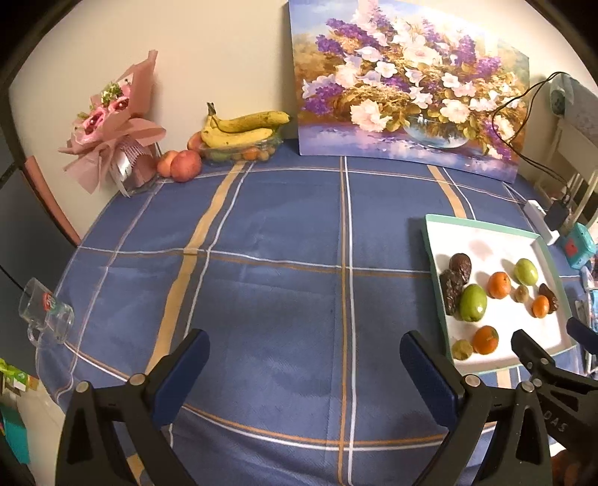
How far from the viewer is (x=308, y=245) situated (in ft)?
1.029

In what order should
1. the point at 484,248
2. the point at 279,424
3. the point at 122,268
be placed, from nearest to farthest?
the point at 279,424
the point at 484,248
the point at 122,268

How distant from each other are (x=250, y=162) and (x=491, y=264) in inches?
19.95

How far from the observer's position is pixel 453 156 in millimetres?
403

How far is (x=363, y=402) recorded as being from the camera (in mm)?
191

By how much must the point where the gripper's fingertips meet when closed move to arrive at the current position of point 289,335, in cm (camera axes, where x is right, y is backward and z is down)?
(-1.3, -11.2, 4.5)

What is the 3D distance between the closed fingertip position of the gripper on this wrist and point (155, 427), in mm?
98

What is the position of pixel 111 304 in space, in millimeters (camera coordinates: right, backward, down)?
(-310, -274, 68)

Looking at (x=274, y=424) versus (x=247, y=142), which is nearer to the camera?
(x=274, y=424)

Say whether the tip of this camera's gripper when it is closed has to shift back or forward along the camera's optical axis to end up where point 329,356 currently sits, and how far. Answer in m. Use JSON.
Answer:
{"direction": "forward", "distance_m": 0.095}

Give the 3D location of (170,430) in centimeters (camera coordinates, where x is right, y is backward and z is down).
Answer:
(-14.7, -17.3, 18.7)

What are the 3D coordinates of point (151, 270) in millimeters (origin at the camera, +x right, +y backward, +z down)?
(-239, -307, 13)

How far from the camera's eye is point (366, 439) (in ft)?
0.548

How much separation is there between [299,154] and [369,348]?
0.418 m

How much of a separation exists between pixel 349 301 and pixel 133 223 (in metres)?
0.453

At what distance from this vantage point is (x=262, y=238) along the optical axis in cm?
32.7

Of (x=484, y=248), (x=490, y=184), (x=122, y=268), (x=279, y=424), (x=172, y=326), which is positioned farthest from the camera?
(x=490, y=184)

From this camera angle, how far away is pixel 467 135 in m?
0.359

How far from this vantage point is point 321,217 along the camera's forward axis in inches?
13.49

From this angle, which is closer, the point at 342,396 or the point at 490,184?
the point at 342,396

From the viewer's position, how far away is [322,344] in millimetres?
233

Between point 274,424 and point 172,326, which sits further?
point 172,326

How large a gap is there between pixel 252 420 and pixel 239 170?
0.451m

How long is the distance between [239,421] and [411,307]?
0.761 ft

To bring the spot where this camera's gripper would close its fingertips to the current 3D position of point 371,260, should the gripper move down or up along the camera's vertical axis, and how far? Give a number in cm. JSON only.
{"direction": "up", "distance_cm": 3.8}

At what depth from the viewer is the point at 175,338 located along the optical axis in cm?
24.3

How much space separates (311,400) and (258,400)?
0.177ft
